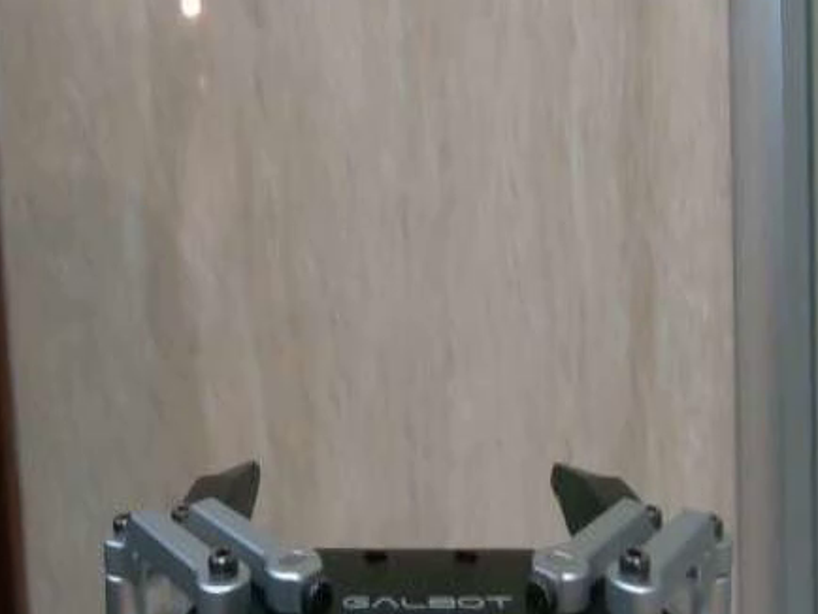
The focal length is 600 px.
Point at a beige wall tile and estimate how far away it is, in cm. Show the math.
Position in the image: (370, 194)
Opposite edges: (5, 270), (729, 258)
Size in pixels = √((729 − 5)² + (270 − 258)²) = 724 px
Physical size ≈ 47.2 cm
Depth = focal length × physical size ÷ size in pixels = 600 × 47.2 ÷ 724 = 39.1 cm
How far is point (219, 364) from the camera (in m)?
0.356
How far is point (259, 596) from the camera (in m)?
0.125
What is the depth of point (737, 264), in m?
0.435
